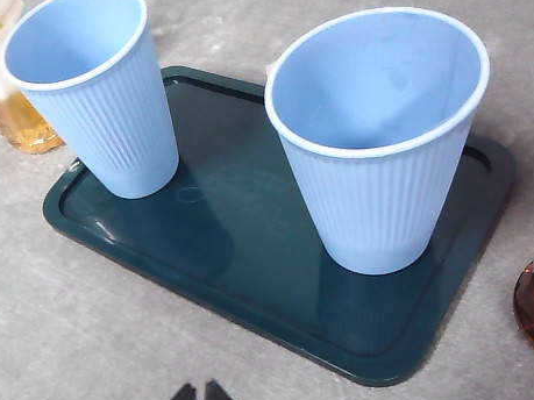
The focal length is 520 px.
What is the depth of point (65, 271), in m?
0.348
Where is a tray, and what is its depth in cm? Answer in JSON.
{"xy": [226, 235], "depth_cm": 32.3}
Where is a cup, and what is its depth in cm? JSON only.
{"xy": [376, 94], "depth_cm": 25.5}
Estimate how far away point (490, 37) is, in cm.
35.1
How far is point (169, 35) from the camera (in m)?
0.450
